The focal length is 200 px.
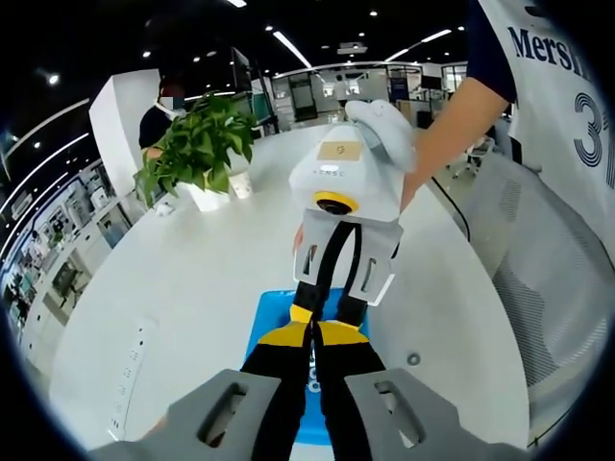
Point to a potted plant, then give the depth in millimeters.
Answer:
(197, 144), 397 millimeters

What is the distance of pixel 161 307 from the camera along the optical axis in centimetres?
29.8

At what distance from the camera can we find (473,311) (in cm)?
19.1

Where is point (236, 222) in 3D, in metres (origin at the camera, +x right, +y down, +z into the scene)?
(-0.185, -0.024, 0.489)

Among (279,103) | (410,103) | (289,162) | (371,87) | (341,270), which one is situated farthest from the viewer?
(279,103)

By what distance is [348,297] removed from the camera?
152 mm

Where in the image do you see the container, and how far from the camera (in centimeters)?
(265, 318), 22.2 centimeters

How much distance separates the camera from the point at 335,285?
288mm

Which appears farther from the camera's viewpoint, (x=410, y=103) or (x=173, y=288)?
(x=410, y=103)

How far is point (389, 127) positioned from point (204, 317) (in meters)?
0.342

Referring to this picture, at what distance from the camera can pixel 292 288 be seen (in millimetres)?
298

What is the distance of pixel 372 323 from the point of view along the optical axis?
22.7cm

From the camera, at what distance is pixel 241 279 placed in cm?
33.2

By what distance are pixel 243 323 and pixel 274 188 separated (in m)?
0.437

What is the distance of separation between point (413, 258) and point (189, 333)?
1.239ft

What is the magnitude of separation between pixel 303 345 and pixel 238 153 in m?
0.542

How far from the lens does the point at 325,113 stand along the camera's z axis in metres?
5.197

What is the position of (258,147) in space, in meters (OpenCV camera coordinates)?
(-0.337, -0.559, 1.230)

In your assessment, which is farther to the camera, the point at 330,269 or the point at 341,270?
the point at 341,270
